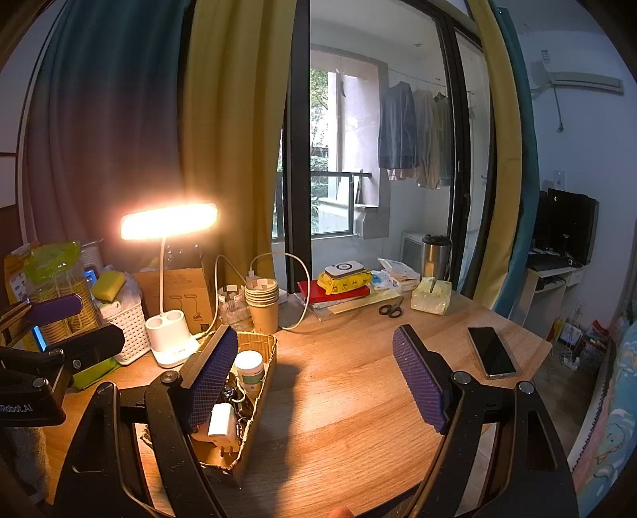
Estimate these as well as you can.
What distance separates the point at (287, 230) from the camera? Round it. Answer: I'd estimate 78 cm.
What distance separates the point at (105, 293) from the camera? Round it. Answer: I'd estimate 32 cm.
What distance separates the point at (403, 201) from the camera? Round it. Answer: I'd estimate 243 cm.
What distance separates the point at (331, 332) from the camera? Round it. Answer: I'd estimate 53 cm.
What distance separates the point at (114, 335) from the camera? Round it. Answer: I'd estimate 10 cm.
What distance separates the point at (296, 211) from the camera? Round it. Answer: I'd estimate 74 cm.
